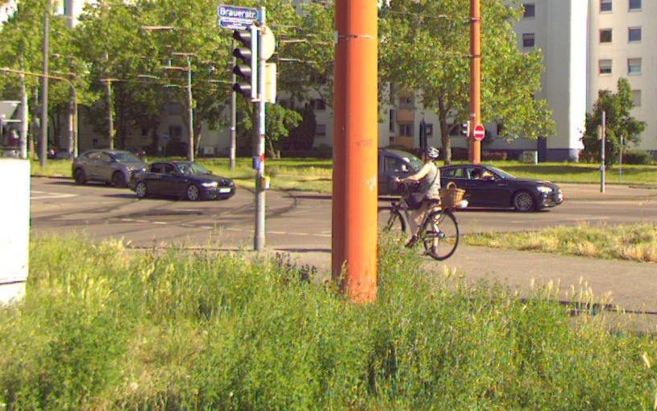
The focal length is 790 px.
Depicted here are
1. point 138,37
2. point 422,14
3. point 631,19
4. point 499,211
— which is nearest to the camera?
point 499,211

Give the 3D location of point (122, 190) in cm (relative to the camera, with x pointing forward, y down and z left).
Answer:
(3101, -60, 776)

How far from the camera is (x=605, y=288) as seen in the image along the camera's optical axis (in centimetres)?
865

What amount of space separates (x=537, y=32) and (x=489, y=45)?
22071 millimetres

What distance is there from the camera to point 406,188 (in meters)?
12.1

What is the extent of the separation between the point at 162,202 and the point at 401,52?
1168 inches

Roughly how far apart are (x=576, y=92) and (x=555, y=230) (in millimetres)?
59900

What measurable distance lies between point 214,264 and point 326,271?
1079 millimetres

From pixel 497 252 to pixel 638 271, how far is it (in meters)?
2.39

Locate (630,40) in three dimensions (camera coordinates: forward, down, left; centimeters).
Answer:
(6887, -1425, -2736)

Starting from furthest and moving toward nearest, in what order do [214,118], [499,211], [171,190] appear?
[214,118] → [171,190] → [499,211]

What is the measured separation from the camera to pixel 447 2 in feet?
172

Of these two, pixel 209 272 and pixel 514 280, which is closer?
pixel 209 272

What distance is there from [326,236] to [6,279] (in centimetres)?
293

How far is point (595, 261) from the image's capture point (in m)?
10.7

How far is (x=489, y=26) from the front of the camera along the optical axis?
201ft

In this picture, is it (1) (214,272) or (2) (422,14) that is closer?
(1) (214,272)

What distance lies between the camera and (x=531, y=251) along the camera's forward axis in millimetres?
12016

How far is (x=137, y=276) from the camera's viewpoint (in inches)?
332

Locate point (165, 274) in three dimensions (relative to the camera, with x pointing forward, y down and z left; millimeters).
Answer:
(8144, 644, 1596)

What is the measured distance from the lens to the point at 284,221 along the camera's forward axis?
18090 mm

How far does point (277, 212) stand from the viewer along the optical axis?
20918 millimetres
